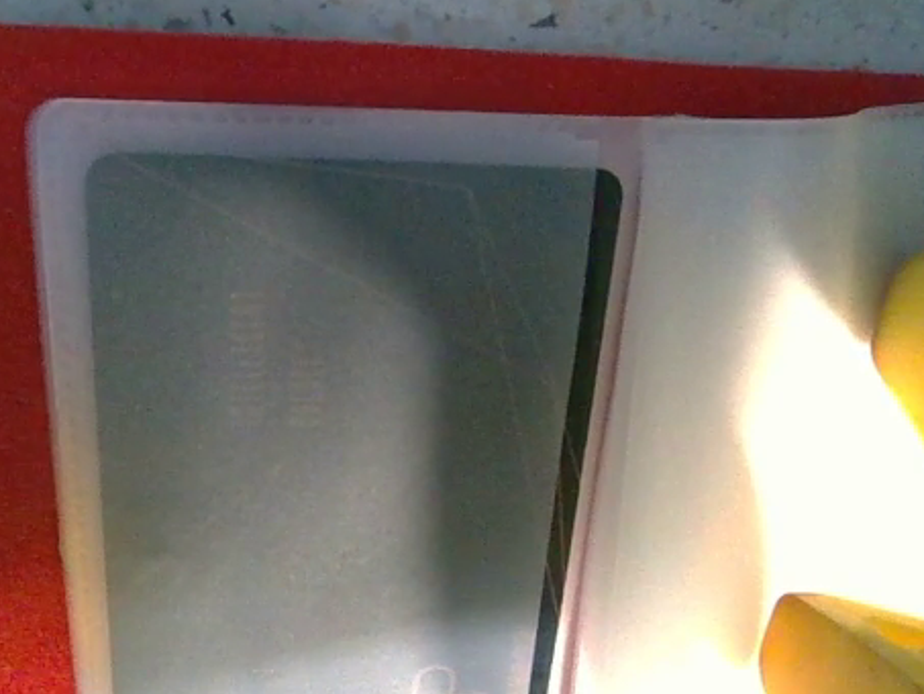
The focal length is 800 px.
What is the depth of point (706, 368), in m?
0.093
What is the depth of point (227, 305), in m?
0.079
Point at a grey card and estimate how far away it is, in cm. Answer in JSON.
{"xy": [333, 343], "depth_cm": 8.2}
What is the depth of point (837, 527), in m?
0.105
